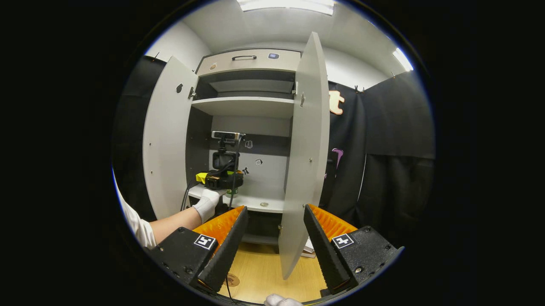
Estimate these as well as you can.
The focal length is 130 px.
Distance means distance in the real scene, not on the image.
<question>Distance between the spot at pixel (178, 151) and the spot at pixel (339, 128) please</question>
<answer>They're about 1.127 m apart.</answer>
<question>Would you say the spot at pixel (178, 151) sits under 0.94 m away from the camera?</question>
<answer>yes</answer>
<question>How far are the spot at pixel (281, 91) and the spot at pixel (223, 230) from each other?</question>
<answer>roughly 0.730 m</answer>
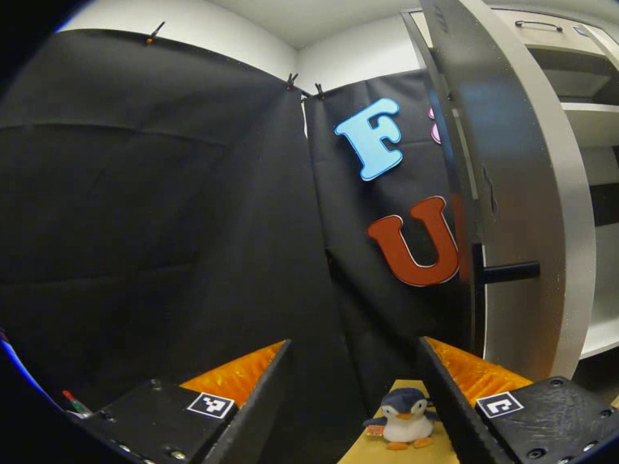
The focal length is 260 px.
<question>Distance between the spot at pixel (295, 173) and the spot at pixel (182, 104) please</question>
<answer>They're about 0.553 m apart.</answer>
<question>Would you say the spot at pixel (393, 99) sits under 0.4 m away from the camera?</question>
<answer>no</answer>
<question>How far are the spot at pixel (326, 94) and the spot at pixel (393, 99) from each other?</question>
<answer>roughly 0.346 m</answer>
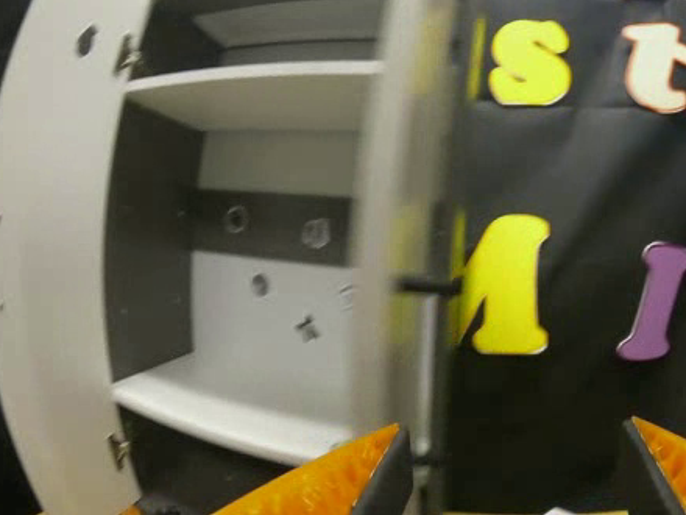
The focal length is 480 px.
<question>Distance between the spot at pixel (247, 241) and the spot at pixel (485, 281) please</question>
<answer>They're about 0.495 m apart.</answer>
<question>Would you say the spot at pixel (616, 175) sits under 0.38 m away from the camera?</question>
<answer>no</answer>
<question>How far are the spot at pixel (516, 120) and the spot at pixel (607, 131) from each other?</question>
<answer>roughly 0.200 m</answer>
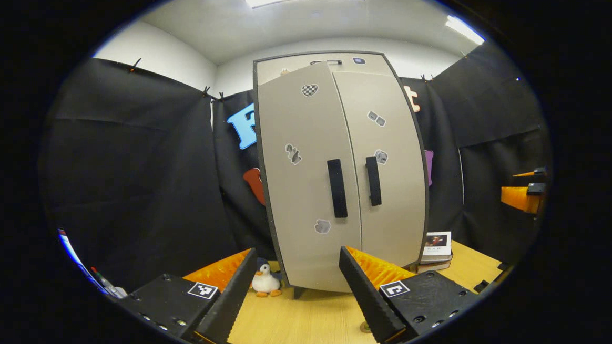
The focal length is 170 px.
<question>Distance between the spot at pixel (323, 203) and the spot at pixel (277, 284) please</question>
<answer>They're about 0.613 m apart.</answer>
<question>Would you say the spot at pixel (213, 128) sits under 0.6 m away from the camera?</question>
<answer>no</answer>
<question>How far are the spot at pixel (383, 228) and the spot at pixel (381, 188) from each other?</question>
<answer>roughly 0.137 m</answer>
